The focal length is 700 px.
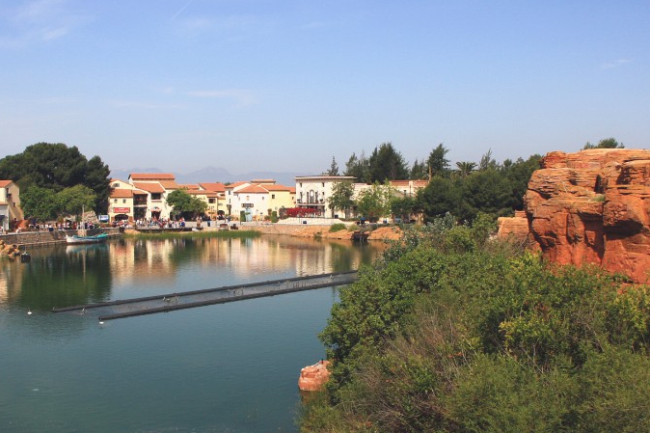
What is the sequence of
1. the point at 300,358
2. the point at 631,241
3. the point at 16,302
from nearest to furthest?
the point at 631,241, the point at 300,358, the point at 16,302

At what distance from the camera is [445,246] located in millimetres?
29325

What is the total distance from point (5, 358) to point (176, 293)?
1335cm

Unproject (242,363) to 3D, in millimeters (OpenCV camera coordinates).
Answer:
(-3330, 5925, 27826)

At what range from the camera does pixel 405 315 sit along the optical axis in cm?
1985

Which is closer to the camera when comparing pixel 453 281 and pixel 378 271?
pixel 453 281

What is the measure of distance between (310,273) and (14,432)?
37.9m

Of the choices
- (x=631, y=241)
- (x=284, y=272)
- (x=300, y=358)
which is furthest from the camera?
(x=284, y=272)

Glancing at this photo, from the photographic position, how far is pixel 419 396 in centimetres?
1394

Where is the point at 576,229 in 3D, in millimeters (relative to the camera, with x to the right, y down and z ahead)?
(6128, 322, 17346)

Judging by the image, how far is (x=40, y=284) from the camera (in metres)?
48.3

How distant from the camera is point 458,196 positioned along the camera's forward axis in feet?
251

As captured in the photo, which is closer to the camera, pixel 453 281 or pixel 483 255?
pixel 453 281

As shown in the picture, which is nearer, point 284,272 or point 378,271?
point 378,271

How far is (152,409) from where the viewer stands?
72.7 ft

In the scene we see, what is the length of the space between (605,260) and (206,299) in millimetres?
29824

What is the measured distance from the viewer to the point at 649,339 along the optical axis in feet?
42.4

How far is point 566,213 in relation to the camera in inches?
699

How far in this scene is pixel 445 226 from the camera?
3408 centimetres

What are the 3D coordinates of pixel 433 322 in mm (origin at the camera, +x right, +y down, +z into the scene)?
(2599, 2557, 16793)

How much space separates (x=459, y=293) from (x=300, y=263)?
152 ft

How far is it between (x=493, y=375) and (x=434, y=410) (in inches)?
70.8

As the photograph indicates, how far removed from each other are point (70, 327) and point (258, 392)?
47.0 ft
